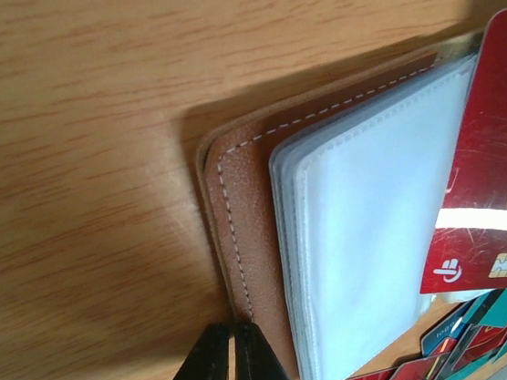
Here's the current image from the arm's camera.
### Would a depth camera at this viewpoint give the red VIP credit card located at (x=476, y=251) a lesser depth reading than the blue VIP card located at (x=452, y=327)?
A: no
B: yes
B

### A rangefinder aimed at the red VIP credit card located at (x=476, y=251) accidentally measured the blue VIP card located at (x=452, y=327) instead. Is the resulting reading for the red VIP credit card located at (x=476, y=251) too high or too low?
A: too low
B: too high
B

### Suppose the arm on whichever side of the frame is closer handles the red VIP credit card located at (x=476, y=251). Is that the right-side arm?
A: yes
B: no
A

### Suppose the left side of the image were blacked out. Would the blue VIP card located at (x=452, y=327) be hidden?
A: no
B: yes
A

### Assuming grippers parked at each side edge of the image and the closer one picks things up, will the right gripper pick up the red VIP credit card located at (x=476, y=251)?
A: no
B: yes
B

